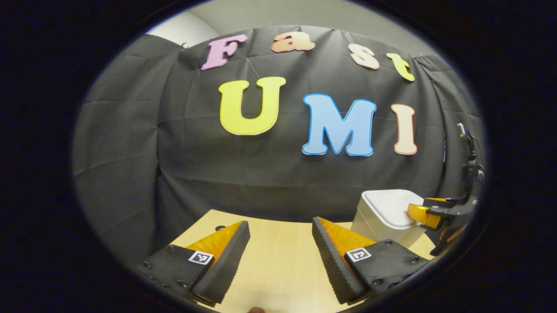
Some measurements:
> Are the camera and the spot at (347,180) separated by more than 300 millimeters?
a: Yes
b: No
a
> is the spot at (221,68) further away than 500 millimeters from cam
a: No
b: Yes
b
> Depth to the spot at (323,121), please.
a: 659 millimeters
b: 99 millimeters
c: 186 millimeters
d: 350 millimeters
a
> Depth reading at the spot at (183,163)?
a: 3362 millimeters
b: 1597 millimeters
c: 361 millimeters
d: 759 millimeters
d
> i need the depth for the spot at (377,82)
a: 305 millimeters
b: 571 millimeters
b
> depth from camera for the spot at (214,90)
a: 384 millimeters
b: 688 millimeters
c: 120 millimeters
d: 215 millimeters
b
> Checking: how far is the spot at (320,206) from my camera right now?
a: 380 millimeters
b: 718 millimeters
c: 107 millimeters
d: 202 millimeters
b
